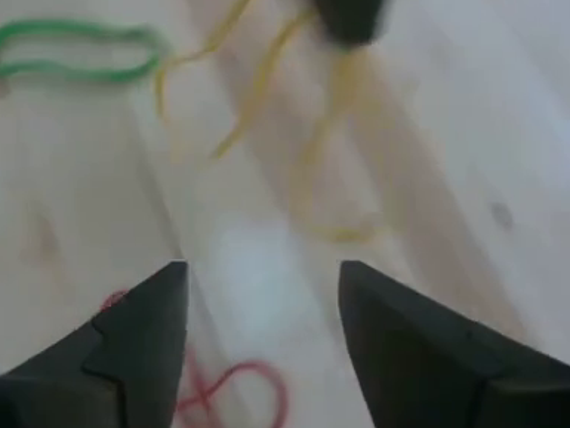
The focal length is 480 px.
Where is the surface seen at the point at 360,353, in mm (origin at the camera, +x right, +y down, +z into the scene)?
(14, 27, 97)

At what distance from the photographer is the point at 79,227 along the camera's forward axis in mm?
174

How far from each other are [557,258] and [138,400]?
0.734ft

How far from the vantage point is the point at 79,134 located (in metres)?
0.187

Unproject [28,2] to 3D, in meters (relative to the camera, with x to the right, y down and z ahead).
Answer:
(-0.116, -0.096, 0.200)

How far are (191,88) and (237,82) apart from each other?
22 millimetres

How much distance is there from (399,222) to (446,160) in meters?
0.044

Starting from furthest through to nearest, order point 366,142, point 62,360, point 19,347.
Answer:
point 366,142, point 19,347, point 62,360

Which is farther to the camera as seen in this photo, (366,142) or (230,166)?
(366,142)

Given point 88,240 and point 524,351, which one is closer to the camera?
point 524,351

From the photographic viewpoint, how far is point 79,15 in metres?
0.206

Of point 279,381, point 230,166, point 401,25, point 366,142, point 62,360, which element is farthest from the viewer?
point 401,25

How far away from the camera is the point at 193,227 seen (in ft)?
0.619

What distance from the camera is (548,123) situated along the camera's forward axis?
26.7cm

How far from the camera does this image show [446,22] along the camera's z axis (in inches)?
10.76

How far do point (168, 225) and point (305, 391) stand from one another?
80mm

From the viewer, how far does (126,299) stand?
8.1cm

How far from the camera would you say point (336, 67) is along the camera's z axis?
239 mm

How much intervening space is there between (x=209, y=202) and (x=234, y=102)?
5.0 centimetres

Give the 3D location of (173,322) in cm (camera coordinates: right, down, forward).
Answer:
(-2.0, 2.0, 8.6)

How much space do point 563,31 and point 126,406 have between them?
32.7 cm

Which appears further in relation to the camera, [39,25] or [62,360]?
[39,25]

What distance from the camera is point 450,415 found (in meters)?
0.070
